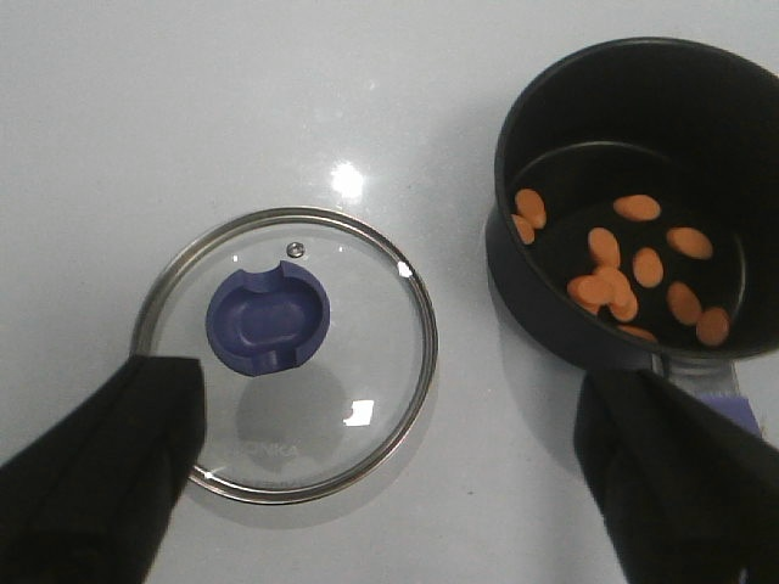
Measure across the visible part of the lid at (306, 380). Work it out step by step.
True size ≈ 17.1 cm
Edge pixels: (233, 220), (353, 481)
Size in pixels = sqrt((353 - 233)^2 + (481 - 220)^2) = 287 px
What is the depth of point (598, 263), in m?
0.358
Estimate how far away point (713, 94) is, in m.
0.320
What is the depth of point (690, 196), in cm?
37.4
